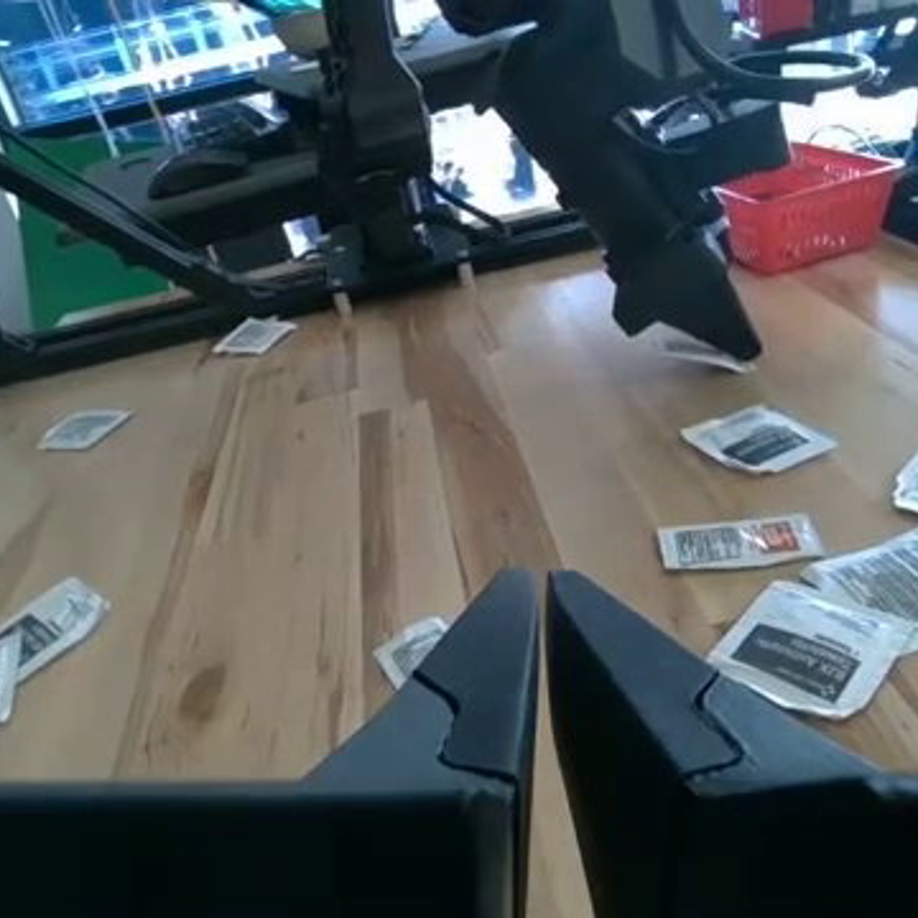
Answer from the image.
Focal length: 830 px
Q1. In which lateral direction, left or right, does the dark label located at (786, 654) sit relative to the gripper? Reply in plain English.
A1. It's right for the dark label located at (786, 654).

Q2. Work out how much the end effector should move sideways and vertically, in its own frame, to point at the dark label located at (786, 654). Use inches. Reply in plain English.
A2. The gripper should go 4 inches to the right and 4 inches down.

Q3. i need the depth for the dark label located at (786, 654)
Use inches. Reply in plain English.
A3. Depth: 11 inches.

